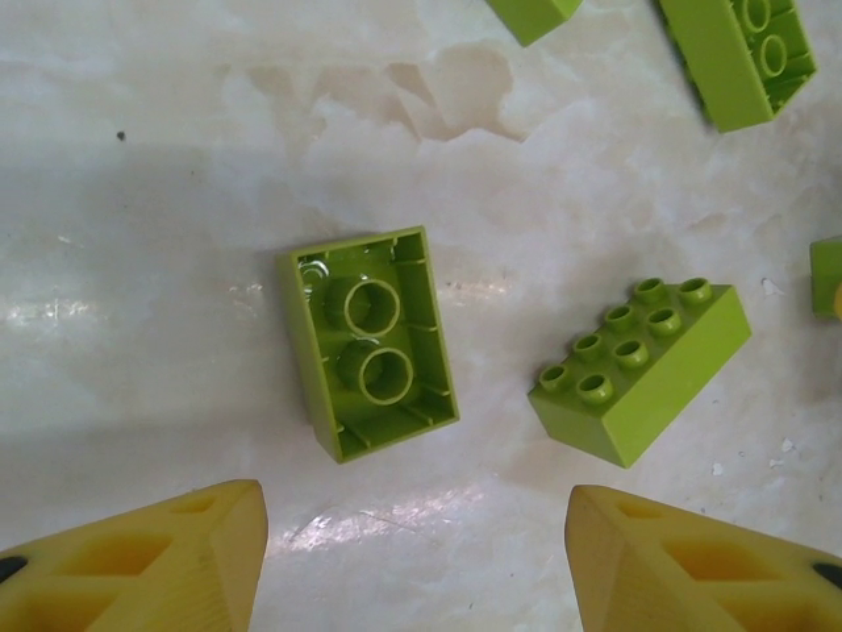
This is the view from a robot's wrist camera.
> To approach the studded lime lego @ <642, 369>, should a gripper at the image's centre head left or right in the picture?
Right
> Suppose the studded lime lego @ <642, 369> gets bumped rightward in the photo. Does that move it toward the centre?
No
